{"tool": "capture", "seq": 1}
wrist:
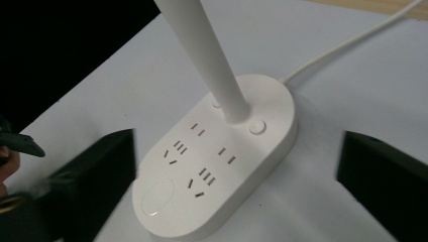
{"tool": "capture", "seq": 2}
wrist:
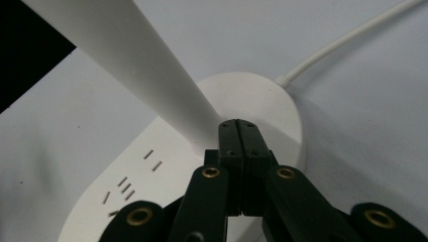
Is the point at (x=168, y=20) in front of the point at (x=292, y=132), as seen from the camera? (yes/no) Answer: No
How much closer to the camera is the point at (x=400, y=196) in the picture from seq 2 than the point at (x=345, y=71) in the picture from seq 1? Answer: 11.5 centimeters
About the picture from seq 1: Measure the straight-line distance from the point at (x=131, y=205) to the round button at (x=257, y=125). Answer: Approximately 16.2 centimeters
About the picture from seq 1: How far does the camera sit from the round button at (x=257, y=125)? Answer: Approximately 19.1 centimeters
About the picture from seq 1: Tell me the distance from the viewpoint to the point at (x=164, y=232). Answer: Approximately 17.4 centimeters
